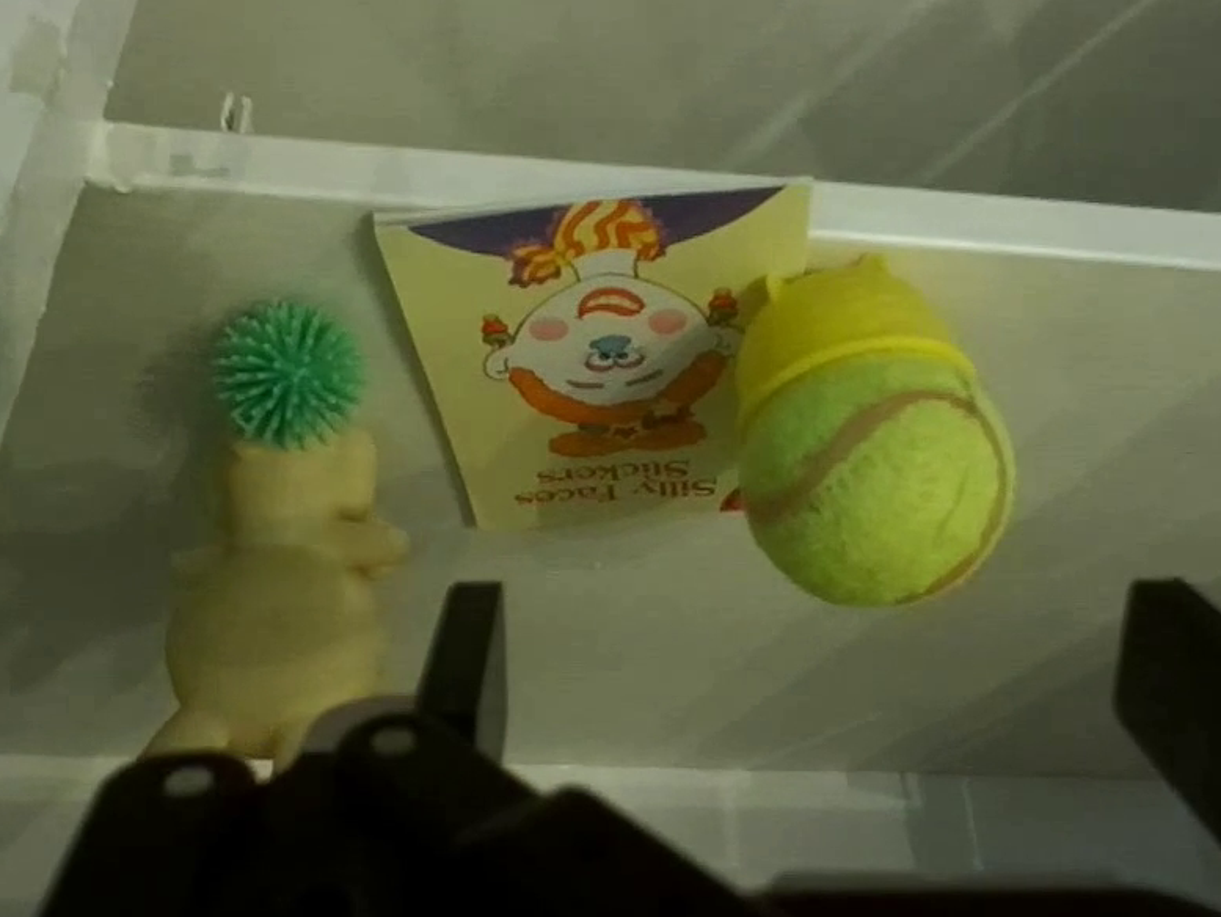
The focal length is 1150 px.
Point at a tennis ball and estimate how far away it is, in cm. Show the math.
Position in the image: (881, 498)
Opposite edges: (741, 479), (1013, 479)
Apparent span = 1013 - 741 = 272 px
Physical span ≈ 6.1 cm
Depth = focal length × physical span / apparent span = 1150 × 6.1 / 272 = 25.8 cm
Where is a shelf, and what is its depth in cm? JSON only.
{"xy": [1099, 396], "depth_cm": 34.2}
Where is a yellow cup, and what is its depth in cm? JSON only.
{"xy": [848, 324], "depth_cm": 26.6}
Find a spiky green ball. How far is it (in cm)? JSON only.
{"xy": [289, 372], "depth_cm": 27.8}
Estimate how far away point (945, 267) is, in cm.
29.2
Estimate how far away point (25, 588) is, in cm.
42.4
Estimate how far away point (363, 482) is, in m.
0.327
